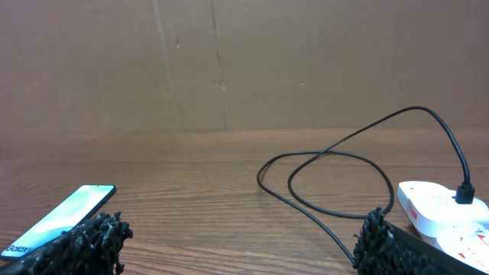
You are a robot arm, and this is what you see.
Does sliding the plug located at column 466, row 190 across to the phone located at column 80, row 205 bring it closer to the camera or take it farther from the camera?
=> farther
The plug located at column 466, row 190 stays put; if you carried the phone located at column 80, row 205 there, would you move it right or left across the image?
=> right
